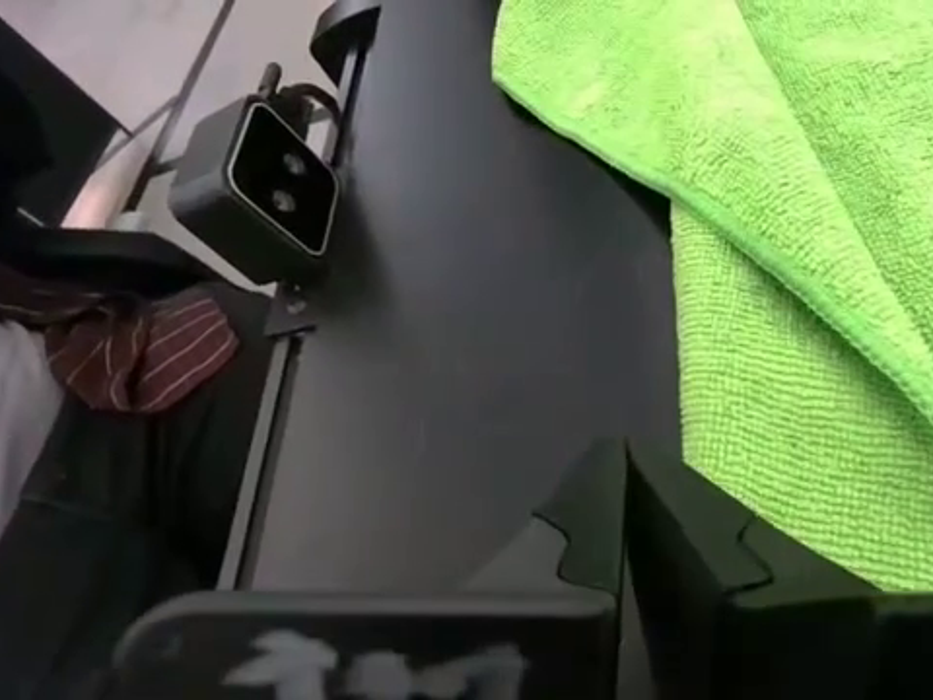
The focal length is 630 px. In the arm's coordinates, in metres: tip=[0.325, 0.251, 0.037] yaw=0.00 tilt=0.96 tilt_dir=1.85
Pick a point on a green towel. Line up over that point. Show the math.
Green towel: at (908, 154)
Where the gripper would land: (669, 522)
Offset right in the image ≈ 0.072 m
Offset up in the image ≈ 0.087 m
Image right, in the arm's axes = (cos(yaw), sin(yaw)) = (cos(0.00), sin(0.00)) = (1.000, 0.000)
Image up, in the arm's axes = (-sin(yaw), cos(yaw)) = (0.000, 1.000)
Move = offset right × image right + offset up × image up = 0.072 × (1.000, 0.000) + 0.087 × (0.000, 1.000) = (0.072, 0.087) m
Target = tip + move = (0.325, 0.251) + (0.072, 0.087) = (0.397, 0.338) m
Distance to move = √(0.072² + 0.087²) = 0.113 m
Lined up before moving (within 0.02 m)? 0.113 ≥ 0.02, so no
